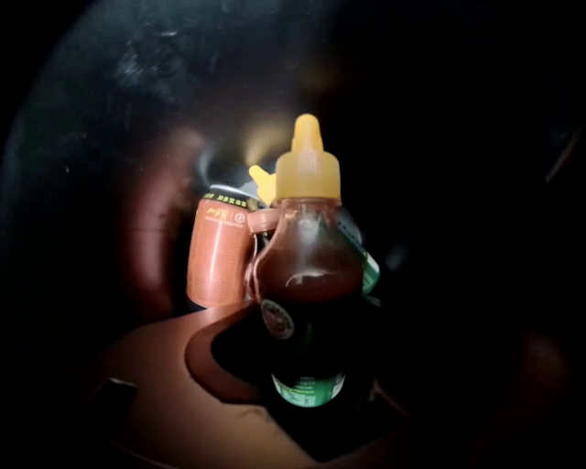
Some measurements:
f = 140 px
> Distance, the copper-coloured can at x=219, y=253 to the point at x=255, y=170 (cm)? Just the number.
8.9
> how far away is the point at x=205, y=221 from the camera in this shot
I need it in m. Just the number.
0.102
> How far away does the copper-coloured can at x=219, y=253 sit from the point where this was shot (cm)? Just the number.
10.3
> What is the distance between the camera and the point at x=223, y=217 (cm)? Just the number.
10.5
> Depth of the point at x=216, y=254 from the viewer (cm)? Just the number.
10.2
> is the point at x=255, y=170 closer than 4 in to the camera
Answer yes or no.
No.
